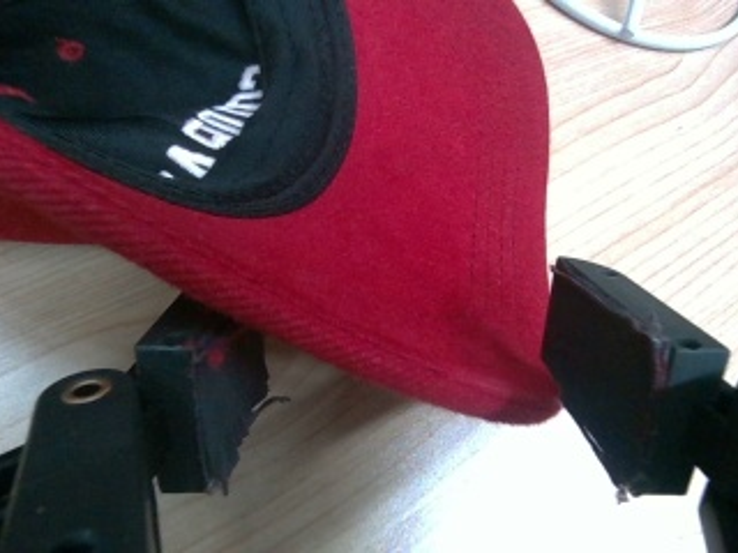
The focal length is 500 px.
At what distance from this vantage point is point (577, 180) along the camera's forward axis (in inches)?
7.16

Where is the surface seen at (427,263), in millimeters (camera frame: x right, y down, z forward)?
(16, -4, 139)

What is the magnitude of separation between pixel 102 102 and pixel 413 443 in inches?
5.11

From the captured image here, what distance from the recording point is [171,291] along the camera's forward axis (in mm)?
140

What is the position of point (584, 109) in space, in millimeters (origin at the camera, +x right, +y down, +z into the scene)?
(84, -65, 195)

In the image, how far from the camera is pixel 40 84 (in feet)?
0.451

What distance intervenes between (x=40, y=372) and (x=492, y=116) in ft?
0.527

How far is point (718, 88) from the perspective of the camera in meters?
0.215

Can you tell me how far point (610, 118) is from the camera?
19.6 centimetres

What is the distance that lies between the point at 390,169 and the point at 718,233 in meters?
0.126

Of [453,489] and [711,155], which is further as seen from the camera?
[711,155]

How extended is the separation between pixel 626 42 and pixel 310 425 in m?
0.204

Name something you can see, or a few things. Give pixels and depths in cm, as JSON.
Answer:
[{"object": "red cap", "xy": [413, 231], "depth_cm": 14.5}]

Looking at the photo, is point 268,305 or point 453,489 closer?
point 268,305

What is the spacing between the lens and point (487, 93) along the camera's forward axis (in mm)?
182

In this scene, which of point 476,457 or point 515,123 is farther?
point 515,123

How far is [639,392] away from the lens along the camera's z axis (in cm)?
7.3

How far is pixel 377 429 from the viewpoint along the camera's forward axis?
13.7cm
